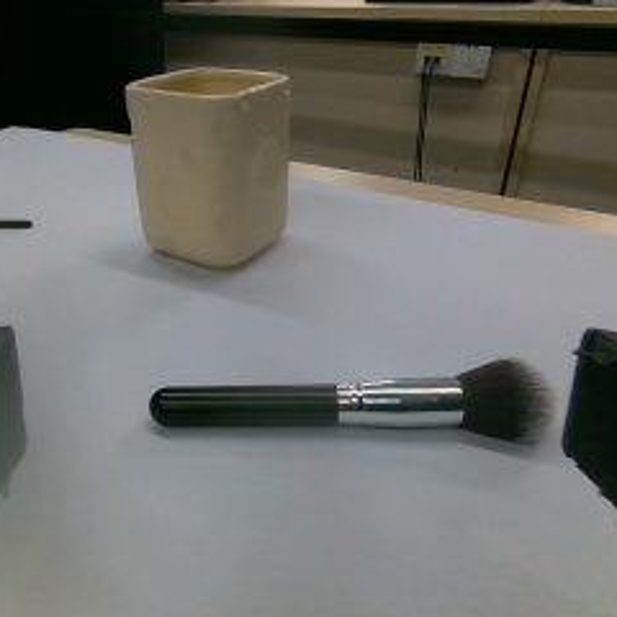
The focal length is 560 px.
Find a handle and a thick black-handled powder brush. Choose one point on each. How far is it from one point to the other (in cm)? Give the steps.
Handle: at (212, 404), depth ≈ 23.3 cm
Thick black-handled powder brush: at (497, 397), depth ≈ 22.0 cm
Offset across the image ≈ 11.4 cm
Depth offset = 23.3 − 22.0 = 1.3 cm
Distance = √(offset across the image² + depth offset²) = √(11.4² + 1.3²) = 11.5 cm
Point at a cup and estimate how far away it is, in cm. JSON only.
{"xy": [209, 114], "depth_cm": 30.2}
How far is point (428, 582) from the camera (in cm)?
17.7
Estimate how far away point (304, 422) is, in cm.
23.2
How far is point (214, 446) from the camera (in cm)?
23.1
